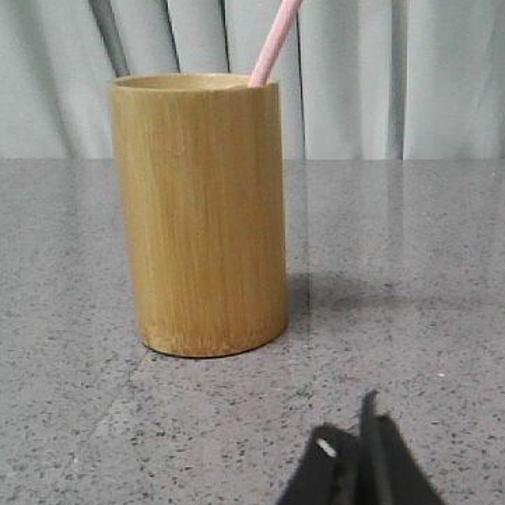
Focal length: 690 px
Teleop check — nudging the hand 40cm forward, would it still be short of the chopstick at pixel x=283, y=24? No.
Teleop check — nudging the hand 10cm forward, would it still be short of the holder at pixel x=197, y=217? Yes.
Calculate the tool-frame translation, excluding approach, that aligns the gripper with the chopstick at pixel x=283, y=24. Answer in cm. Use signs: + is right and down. (-3.1, -7.2)
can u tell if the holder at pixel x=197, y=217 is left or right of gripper left
